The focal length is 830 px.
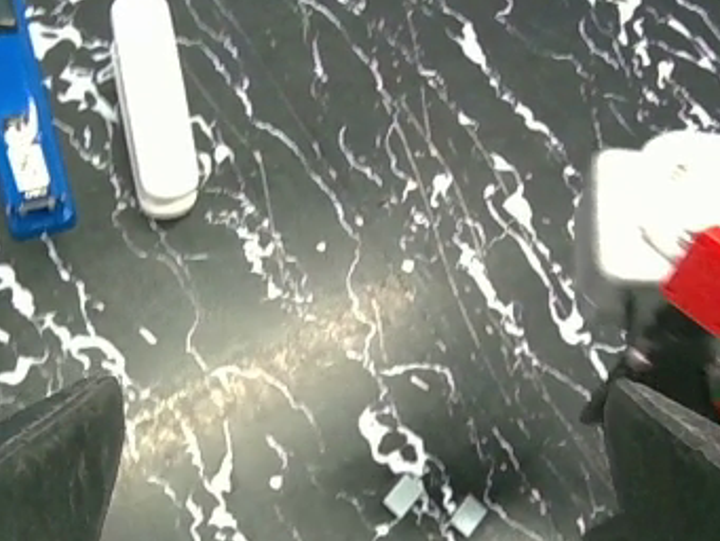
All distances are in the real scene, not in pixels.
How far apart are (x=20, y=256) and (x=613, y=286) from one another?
0.311 meters

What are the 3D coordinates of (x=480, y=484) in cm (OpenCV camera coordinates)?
(6.2, 11.1, 42.5)

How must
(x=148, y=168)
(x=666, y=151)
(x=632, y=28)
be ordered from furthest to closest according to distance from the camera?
1. (x=632, y=28)
2. (x=148, y=168)
3. (x=666, y=151)

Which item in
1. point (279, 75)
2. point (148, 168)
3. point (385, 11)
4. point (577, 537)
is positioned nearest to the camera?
point (148, 168)

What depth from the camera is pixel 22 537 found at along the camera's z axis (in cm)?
10.8

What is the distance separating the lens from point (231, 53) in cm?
47.3

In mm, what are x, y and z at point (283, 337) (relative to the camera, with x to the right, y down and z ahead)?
(-39, 34, 426)

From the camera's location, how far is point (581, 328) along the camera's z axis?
0.470 metres

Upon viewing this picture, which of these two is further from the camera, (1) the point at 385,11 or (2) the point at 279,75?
(1) the point at 385,11

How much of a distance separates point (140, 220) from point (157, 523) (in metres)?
0.151

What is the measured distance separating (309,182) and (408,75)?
9.7cm

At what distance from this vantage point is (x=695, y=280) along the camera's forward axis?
174 mm

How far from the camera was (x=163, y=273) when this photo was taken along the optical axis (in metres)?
0.422

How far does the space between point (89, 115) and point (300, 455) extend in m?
0.210

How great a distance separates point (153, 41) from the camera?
40.8 cm

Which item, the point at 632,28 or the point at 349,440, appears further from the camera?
the point at 632,28

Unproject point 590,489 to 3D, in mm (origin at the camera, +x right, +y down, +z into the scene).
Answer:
(124, 118, 439)

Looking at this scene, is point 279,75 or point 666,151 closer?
point 666,151

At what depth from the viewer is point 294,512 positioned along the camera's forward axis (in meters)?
0.398

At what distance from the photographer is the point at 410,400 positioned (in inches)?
16.98

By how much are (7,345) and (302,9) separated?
0.831 feet

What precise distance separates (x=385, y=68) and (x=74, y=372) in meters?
0.247

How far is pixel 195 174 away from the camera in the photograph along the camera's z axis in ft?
1.334
